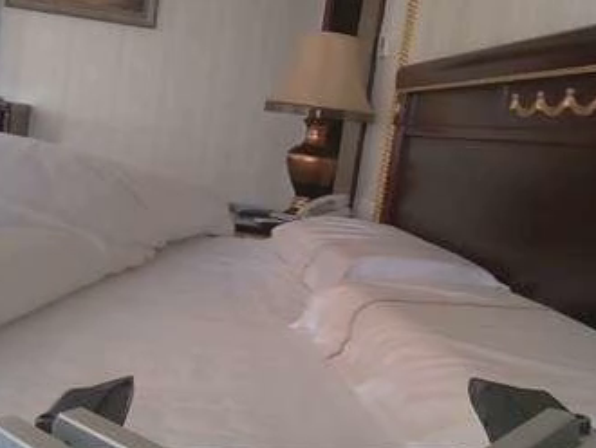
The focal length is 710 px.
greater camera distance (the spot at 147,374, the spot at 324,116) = spot at 324,116
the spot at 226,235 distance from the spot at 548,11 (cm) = 110
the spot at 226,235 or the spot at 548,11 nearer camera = spot at 548,11
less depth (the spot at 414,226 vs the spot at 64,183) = spot at 64,183
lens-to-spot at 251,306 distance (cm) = 137
